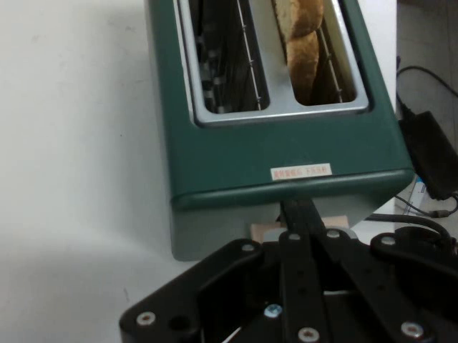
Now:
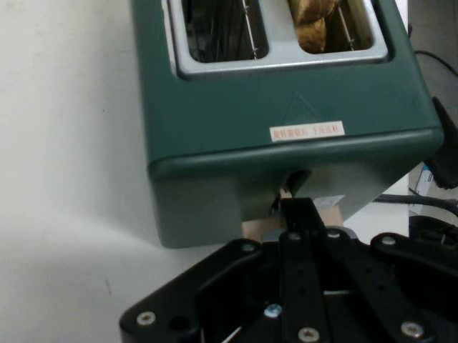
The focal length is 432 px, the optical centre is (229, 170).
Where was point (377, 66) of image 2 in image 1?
[360, 115]
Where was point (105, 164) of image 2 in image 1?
[122, 184]
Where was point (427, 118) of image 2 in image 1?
[400, 161]
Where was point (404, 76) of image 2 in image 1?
[382, 125]
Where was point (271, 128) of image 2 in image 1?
[272, 169]
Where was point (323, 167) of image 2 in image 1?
[314, 200]
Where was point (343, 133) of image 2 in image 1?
[330, 173]
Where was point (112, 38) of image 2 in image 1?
[128, 69]
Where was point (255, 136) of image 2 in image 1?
[258, 176]
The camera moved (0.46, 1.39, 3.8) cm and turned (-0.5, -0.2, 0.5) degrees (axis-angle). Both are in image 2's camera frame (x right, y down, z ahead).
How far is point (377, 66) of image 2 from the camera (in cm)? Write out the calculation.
Same point in image 1: (360, 115)
Lens distortion: small
With the camera's turn undone = (360, 115) rotated by (0.5, 0.2, -0.5) degrees = (361, 110)
Shift in y = 110 - 66 = 44 px
Pixels from centre = 110 - 170 = -60 px
Depth = (focal length * move down - pixels from centre * move ahead) / shift = (432 * 1.39 - (-60) * 3.8) / 44 = (600.48 - (-228)) / 44 = 828.48 / 44 = 18.8 cm
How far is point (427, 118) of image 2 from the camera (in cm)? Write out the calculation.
Same point in image 1: (400, 161)
Lens distortion: small
With the camera's turn undone = (400, 161) rotated by (0.5, 0.2, -0.5) degrees = (402, 156)
Shift in y = 156 - 118 = 38 px
Pixels from centre = 156 - 170 = -14 px
Depth = (focal length * move down - pixels from centre * move ahead) / shift = (432 * 1.39 - (-14) * 3.8) / 38 = (600.48 - (-53.2)) / 38 = 653.68 / 38 = 17.2 cm
